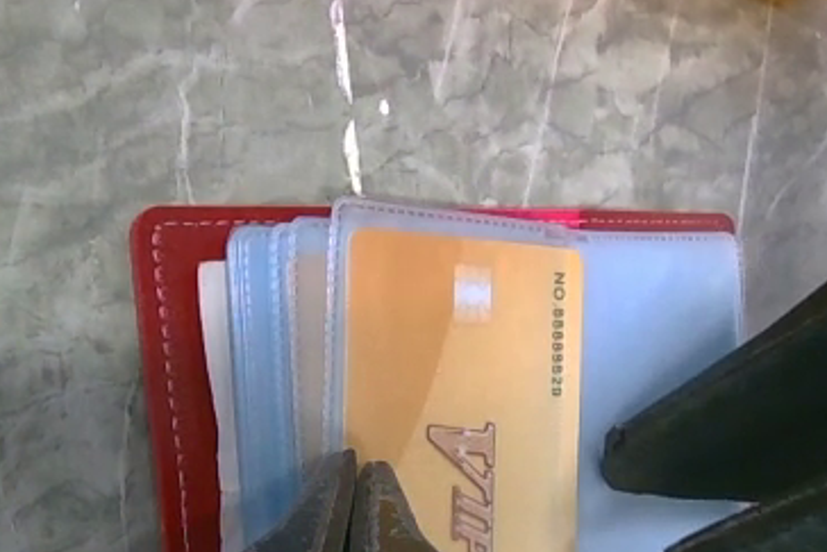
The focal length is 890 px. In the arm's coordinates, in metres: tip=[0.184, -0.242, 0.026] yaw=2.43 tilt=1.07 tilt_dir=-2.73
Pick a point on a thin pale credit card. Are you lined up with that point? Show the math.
Thin pale credit card: pixel (466, 328)
Going straight down, the gripper lands at: (307, 472)
Gap right in the picture ≈ 0.025 m
Gap up in the picture ≈ 0.027 m
Picture right, in the arm's axes = (cos(yaw), sin(yaw)) = (cos(2.43), sin(2.43)) = (-0.757, 0.653)
Picture up, in the arm's axes = (-sin(yaw), cos(yaw)) = (-0.653, -0.757)
Move = gap right * picture right + gap up * picture up = 0.025 * (-0.757, 0.653) + 0.027 * (-0.653, -0.757) = (-0.037, -0.004) m
Target = tip + move = (0.184, -0.242) + (-0.037, -0.004) = (0.147, -0.246) m
Distance to move = sqrt((-0.037)^2 + (-0.004)^2) = 0.037 m
Lined up (within 0.02 m)? 0.037 >= 0.02, so no
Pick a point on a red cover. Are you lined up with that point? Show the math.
Red cover: pixel (173, 237)
Going straight down, the gripper lands at: (307, 472)
Gap right in the picture ≈ -0.028 m
Gap up in the picture ≈ 0.039 m
Picture right, in the arm's axes = (cos(yaw), sin(yaw)) = (cos(2.43), sin(2.43)) = (-0.757, 0.653)
Picture up, in the arm's axes = (-sin(yaw), cos(yaw)) = (-0.653, -0.757)
Move = gap right * picture right + gap up * picture up = -0.028 * (-0.757, 0.653) + 0.039 * (-0.653, -0.757) = (-0.004, -0.048) m
Target = tip + move = (0.184, -0.242) + (-0.004, -0.048) = (0.180, -0.290) m
Distance to move = sqrt((-0.004)^2 + (-0.048)^2) = 0.048 m
Lined up (within 0.02 m)? 0.048 >= 0.02, so no
